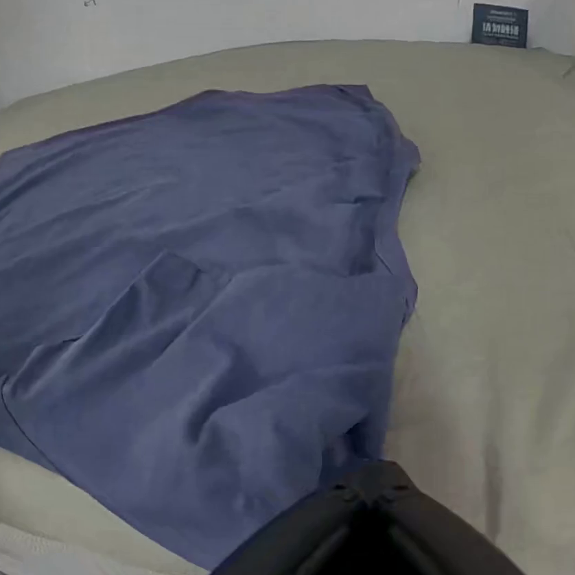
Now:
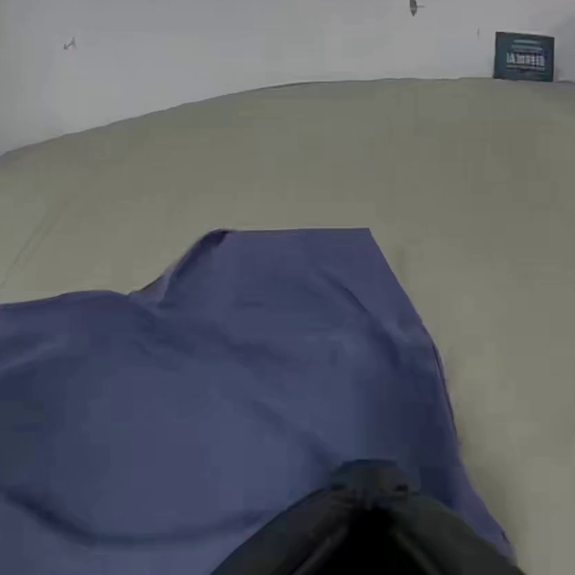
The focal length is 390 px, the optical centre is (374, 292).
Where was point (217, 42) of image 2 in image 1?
[225, 4]
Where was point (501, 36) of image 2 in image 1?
[478, 7]
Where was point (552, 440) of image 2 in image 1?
[450, 210]
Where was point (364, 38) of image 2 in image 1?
[355, 4]
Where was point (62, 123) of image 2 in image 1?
[78, 74]
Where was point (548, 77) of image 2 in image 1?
[521, 45]
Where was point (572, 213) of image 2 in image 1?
[499, 113]
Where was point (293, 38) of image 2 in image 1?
[292, 3]
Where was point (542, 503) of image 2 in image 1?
[438, 239]
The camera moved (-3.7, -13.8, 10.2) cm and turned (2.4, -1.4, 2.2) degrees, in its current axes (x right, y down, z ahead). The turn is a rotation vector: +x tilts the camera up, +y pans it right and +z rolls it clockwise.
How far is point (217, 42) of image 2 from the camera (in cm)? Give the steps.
Same point in image 1: (225, 4)
Lens distortion: too large to triangulate
Estimated depth ≈ 82.6 cm
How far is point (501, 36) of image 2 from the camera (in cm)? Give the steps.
Same point in image 1: (478, 7)
Lens distortion: too large to triangulate
Estimated depth ≈ 86.0 cm
